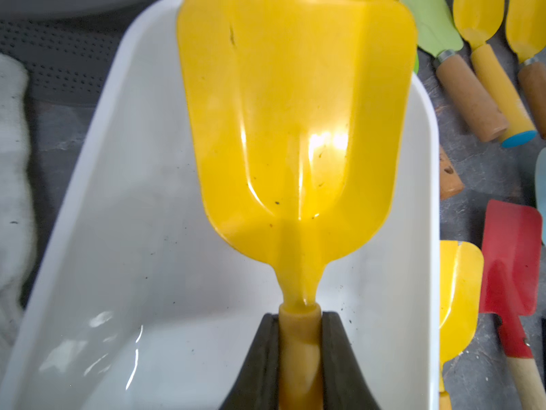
A string stretched from the shovel near <293, 124> to point <432, 371> would measure 0.123 m.
The shovel near <293, 124> is at a depth of 0.083 m.
Seen from the camera, point <59, 174> lies at a depth of 0.154 m.
The distance of point <391, 138> from point <119, 114> is about 0.109 m.
The scene depth at point <410, 329> is 0.113 m.
Of point <432, 371> and point <420, 195>, the one in front from the camera's view is point <432, 371>.
In camera coordinates, point <511, 184> has a depth of 0.203 m.
